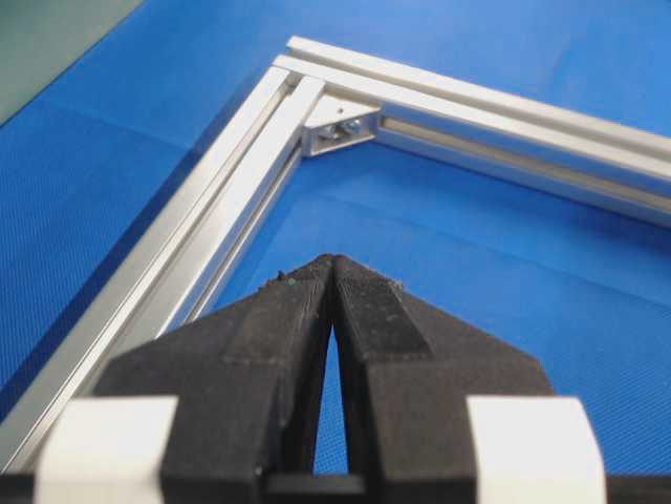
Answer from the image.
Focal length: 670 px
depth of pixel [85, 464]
6.5 centimeters
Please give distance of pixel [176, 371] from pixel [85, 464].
1.5 centimeters
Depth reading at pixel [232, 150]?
28.2 centimeters
